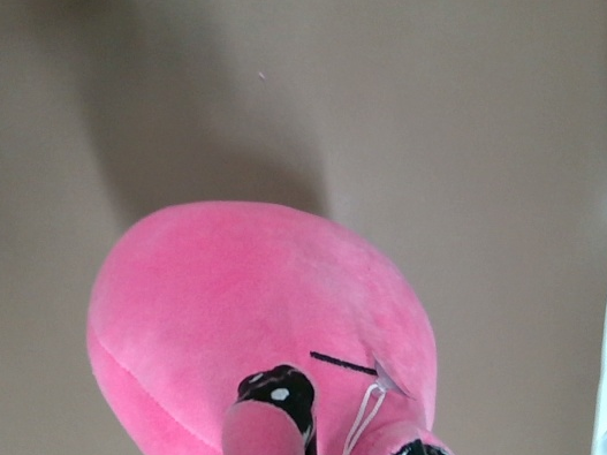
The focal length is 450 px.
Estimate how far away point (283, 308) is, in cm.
17.7
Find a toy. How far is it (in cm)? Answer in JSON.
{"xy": [220, 297], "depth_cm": 18.2}
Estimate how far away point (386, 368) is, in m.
0.166
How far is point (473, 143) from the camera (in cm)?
43.0
